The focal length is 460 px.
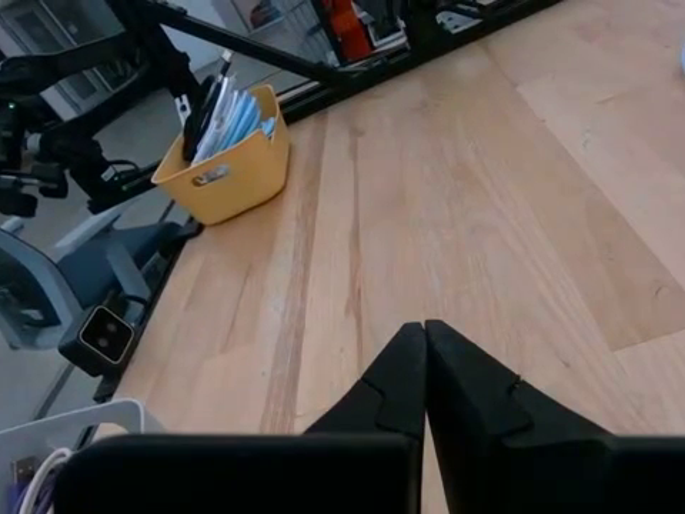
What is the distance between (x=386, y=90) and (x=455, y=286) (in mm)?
437

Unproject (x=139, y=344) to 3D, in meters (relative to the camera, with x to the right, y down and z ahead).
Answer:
(-0.192, 0.083, 0.448)

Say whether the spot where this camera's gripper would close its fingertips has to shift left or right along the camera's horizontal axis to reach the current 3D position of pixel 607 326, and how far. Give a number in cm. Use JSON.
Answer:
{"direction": "right", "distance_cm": 12.3}

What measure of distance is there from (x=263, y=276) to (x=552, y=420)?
1.281 ft

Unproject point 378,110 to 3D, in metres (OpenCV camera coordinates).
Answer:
(0.050, -0.196, 0.615)

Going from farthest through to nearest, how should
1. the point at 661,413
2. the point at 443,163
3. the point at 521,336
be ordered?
the point at 443,163
the point at 521,336
the point at 661,413

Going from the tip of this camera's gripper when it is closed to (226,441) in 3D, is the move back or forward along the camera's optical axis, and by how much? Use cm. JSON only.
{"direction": "back", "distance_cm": 7.3}

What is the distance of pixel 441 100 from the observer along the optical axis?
1.796 feet

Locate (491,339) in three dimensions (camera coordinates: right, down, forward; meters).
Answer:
(0.088, 0.048, 0.265)

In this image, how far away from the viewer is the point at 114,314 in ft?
1.44

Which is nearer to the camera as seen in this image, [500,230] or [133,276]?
[500,230]

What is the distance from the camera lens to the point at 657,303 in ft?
0.76

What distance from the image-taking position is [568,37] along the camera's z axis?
0.52 metres

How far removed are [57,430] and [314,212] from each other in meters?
0.28

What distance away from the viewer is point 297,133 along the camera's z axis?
69.6 cm

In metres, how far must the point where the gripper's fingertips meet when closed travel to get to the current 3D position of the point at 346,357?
0.21

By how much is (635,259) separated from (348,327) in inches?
7.42

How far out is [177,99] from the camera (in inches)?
28.41

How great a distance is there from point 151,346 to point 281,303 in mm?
139

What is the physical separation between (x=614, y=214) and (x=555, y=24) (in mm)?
392

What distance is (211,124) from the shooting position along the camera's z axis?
1.755 ft

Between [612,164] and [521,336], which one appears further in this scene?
[612,164]

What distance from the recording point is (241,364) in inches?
13.96

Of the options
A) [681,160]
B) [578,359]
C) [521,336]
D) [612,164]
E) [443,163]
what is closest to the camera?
[578,359]

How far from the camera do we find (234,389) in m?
0.34

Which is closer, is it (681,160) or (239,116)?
(681,160)

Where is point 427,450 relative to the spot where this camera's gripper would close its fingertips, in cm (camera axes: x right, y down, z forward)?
(2.5, 8.0, 12.4)
